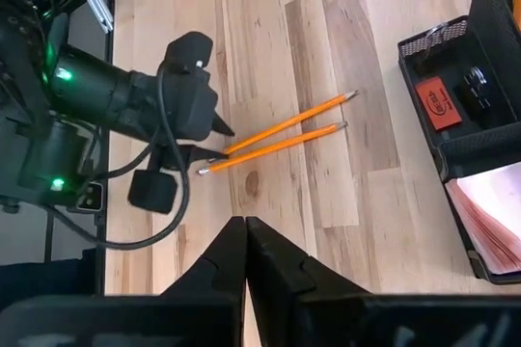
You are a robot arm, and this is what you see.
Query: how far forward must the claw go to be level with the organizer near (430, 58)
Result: 200 mm
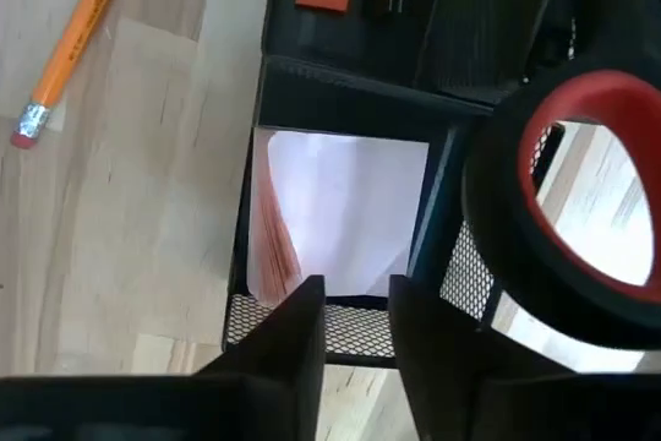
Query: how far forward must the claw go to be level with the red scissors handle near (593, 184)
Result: 100 mm
